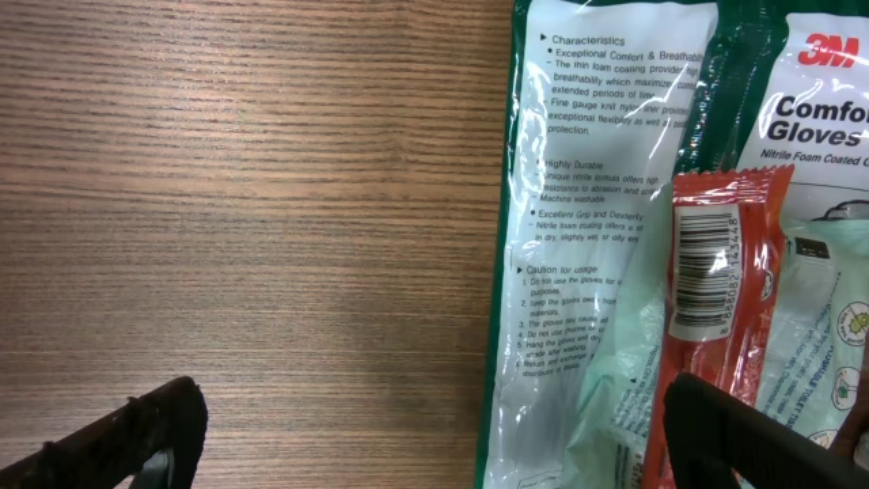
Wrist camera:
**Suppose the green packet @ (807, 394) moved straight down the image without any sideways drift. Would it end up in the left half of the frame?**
no

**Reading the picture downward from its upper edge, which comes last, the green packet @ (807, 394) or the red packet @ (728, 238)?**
the green packet

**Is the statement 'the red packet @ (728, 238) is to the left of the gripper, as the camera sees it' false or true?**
false

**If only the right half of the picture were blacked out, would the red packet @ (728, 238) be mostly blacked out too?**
yes

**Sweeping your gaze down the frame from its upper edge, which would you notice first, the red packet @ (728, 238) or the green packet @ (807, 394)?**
the red packet

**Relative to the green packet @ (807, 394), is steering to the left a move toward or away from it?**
away from

